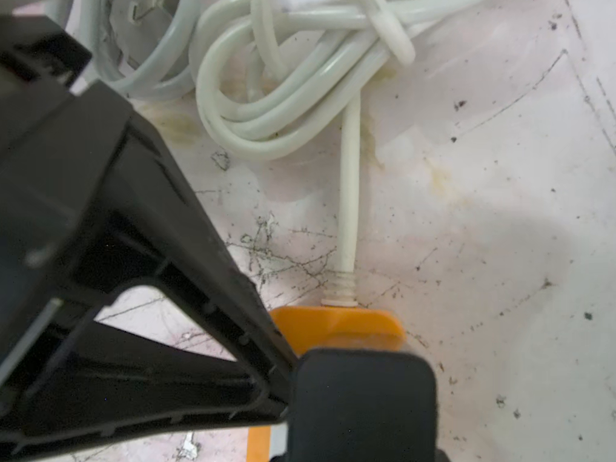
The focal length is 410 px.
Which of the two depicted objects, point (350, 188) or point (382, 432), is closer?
point (382, 432)

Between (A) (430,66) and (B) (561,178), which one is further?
(A) (430,66)

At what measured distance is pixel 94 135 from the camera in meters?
0.079

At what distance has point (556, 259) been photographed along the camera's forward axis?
141 millimetres

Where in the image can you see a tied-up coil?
(279,95)

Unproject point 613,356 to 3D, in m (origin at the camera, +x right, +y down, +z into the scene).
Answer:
(0.107, 0.041, 0.131)

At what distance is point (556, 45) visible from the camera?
153 millimetres

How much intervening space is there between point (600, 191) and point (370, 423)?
0.124m

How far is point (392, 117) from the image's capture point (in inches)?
6.60

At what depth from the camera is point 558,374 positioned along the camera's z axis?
135mm

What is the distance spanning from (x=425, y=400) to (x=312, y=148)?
11.9cm

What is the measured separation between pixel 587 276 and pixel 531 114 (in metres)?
0.061

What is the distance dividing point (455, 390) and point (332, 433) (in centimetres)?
8.5

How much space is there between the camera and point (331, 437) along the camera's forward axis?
0.256 ft

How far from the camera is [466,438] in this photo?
5.53 inches

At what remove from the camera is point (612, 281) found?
135 mm

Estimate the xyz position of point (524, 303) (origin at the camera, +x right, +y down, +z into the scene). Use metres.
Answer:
(0.080, 0.025, 0.142)

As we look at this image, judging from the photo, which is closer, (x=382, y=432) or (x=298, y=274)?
(x=382, y=432)
